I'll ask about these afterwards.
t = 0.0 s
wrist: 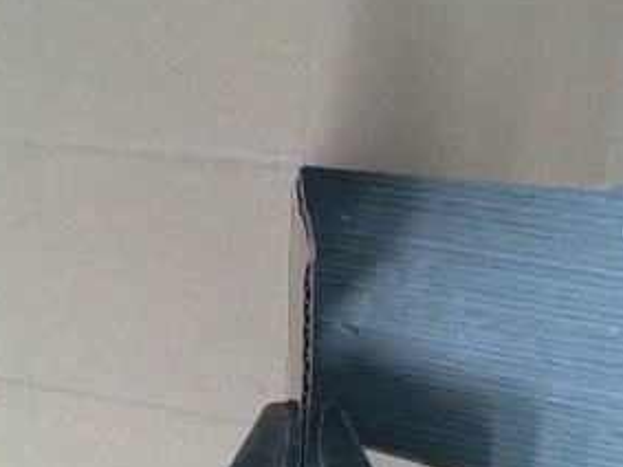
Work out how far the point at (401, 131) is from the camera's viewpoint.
Approximately 0.189 meters.

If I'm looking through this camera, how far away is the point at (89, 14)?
About 0.200 meters from the camera.

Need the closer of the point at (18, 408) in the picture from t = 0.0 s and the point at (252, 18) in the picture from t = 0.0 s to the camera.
The point at (252, 18) in the picture from t = 0.0 s is in front.

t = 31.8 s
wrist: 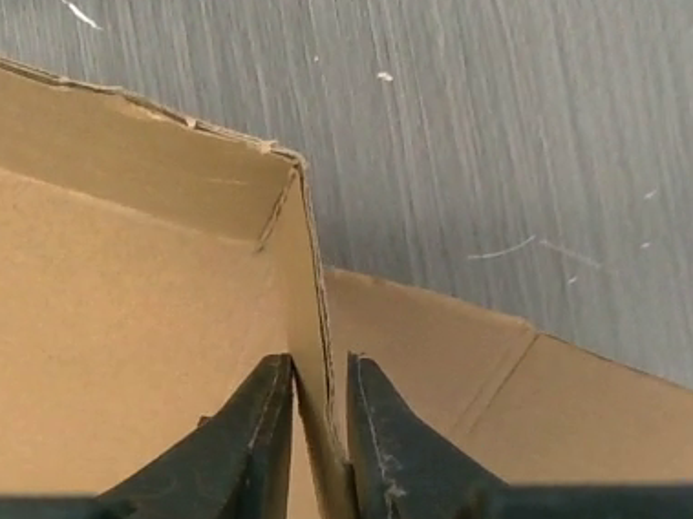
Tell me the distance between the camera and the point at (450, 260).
The camera is 0.288 meters from the point at (450, 260).

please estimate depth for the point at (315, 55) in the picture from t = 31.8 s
Somewhere near 0.287 meters.

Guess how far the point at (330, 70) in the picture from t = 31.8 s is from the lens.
The depth is 0.287 meters.

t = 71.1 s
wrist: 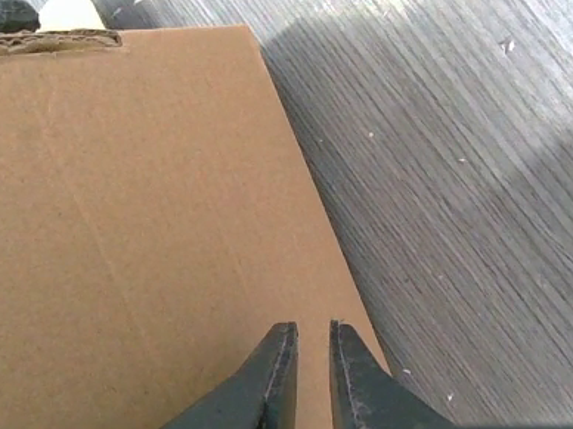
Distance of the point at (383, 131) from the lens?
It's about 0.193 meters away.

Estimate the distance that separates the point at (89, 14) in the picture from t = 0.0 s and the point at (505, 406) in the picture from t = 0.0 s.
Looks like 0.139 meters.

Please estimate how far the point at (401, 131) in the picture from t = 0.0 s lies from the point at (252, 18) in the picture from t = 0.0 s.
About 0.040 meters, straight-line.

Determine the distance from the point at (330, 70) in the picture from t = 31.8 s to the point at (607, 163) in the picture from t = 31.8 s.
roughly 0.120 meters

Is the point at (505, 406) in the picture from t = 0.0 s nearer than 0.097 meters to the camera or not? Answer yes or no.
no

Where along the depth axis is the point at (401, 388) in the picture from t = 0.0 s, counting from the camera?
0.225 meters or so.

